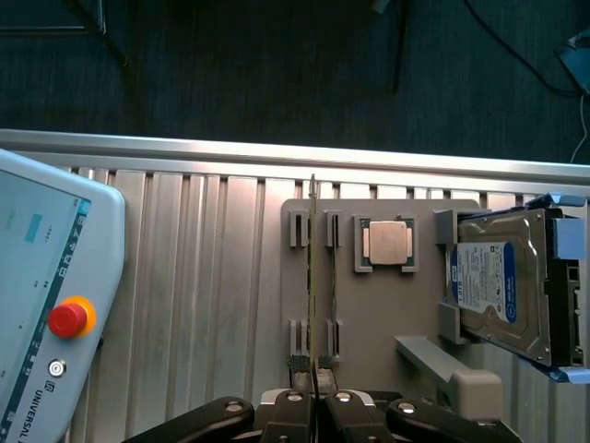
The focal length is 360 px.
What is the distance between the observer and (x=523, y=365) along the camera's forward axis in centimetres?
38.1

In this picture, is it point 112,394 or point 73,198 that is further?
point 112,394

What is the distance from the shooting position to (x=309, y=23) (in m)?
1.29

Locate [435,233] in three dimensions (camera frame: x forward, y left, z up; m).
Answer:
(0.378, -0.147, -0.008)

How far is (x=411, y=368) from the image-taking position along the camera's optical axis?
368 millimetres

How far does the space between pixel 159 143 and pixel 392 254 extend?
0.881 ft

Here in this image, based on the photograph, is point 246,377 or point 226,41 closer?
point 246,377

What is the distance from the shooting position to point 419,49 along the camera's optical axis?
4.260 feet

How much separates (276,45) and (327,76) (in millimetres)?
213

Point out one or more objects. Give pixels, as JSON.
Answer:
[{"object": "ram", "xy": [313, 277]}]

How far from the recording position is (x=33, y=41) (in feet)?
4.11

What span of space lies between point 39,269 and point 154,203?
122 millimetres

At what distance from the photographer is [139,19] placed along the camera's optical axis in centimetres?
127.0

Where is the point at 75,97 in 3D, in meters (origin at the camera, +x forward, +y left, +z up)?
(1.236, 0.754, 0.442)

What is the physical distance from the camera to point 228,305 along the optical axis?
37.7 centimetres

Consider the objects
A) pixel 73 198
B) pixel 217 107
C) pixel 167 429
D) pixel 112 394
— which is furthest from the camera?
pixel 217 107

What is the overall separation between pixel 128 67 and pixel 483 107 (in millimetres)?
1261

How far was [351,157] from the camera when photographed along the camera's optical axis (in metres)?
0.39
